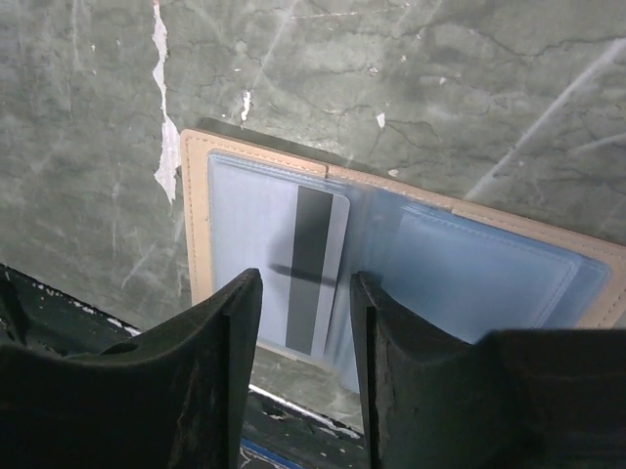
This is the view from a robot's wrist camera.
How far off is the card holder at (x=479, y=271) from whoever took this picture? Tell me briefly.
I'd estimate 13.1 centimetres.
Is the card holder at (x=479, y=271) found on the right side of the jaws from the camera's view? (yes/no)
Yes.
